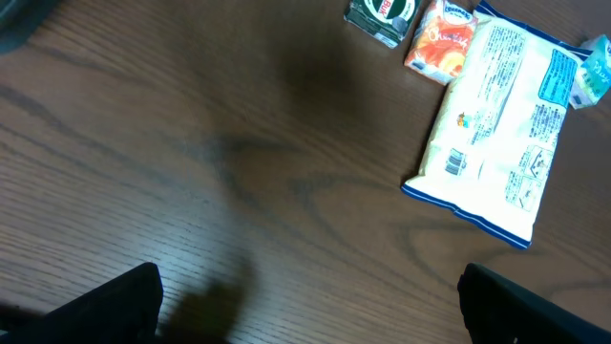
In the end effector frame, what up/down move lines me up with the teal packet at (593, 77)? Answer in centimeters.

1.6 centimeters up

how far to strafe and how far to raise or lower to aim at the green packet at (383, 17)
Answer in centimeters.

7.2 centimeters right; 7.6 centimeters up

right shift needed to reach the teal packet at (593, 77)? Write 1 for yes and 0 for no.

1

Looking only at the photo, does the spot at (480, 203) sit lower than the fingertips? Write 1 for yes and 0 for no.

0

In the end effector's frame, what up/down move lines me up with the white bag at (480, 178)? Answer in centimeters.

6.1 centimeters down

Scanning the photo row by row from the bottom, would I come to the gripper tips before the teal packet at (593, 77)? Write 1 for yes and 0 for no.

1

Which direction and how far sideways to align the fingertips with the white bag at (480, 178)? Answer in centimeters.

16.5 centimeters right

